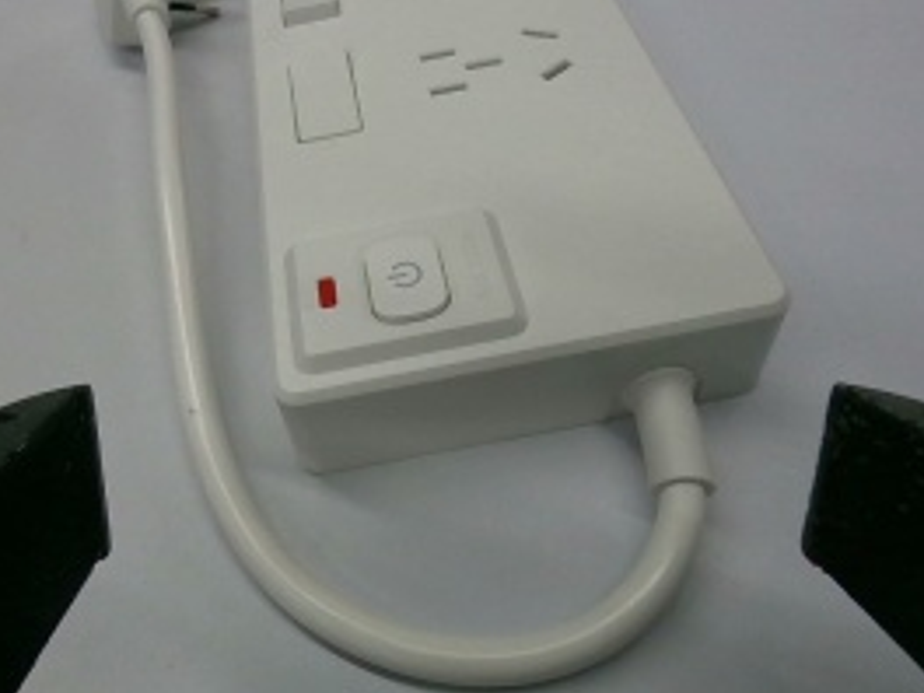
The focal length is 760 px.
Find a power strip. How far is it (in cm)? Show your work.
Position in the image: (516, 257)
Edge pixels: (267, 207), (717, 173)
Size in pixels = √((717 − 267)² + (207 − 173)²) = 451 px
Physical size ≈ 8.4 cm
Depth = focal length × physical size / size in pixels = 760 × 8.4 / 451 = 14.2 cm
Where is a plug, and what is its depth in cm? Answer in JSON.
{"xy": [120, 29], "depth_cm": 21.7}
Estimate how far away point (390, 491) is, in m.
0.138
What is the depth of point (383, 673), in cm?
12.0
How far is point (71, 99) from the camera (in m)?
0.220
